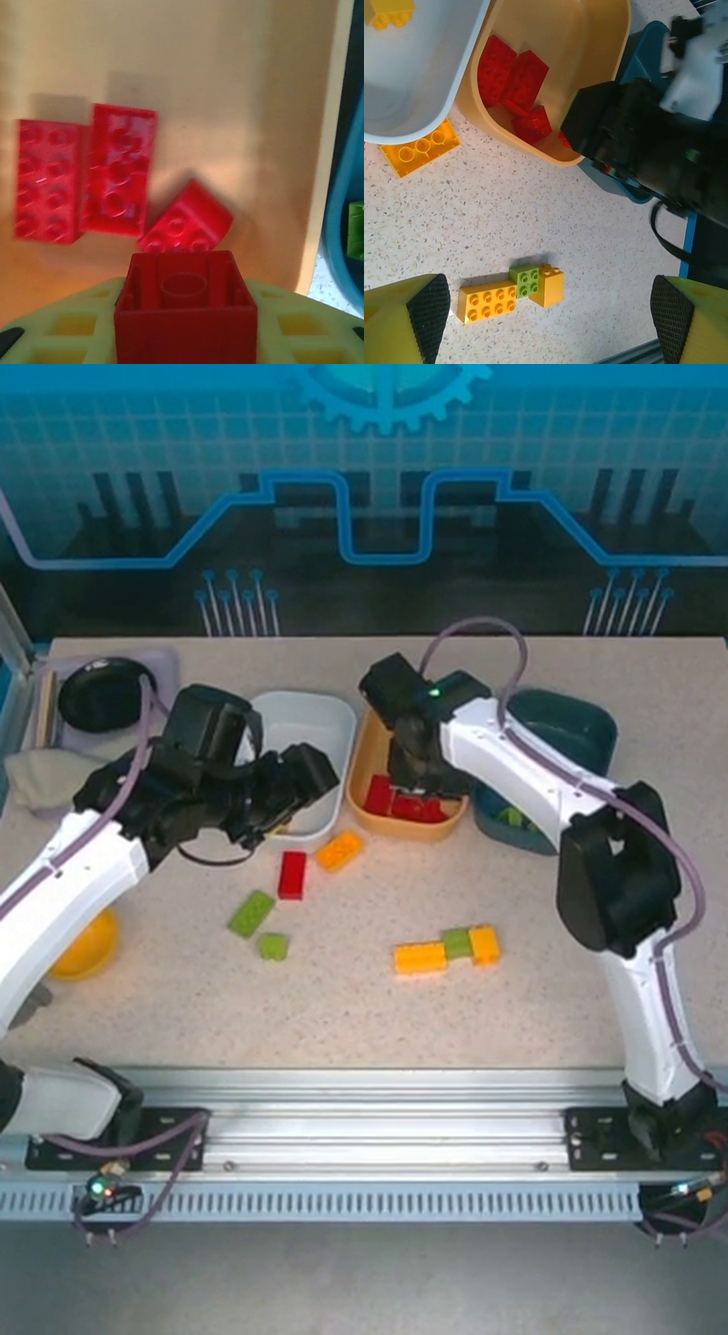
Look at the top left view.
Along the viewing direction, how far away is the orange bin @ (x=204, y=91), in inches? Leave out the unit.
6.5
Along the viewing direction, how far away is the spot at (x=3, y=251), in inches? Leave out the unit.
6.2
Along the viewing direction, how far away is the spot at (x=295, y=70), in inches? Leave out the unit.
5.3
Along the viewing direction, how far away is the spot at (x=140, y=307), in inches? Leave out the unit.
2.9
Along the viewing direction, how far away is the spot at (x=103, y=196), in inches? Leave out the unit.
5.9
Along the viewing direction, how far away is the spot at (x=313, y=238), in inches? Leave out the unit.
4.5
